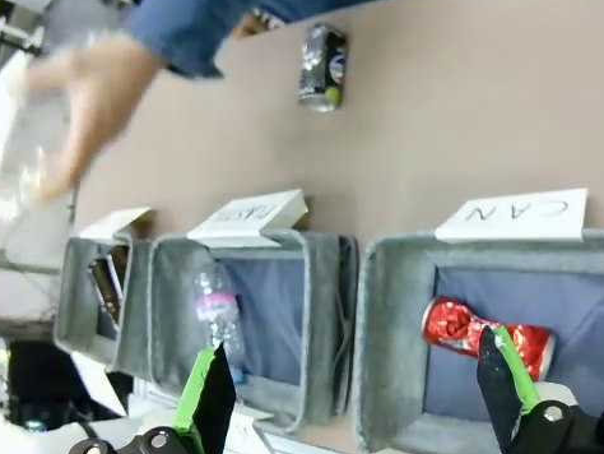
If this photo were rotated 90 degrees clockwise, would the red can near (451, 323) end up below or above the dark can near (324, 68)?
Below

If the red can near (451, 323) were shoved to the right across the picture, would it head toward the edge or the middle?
The edge

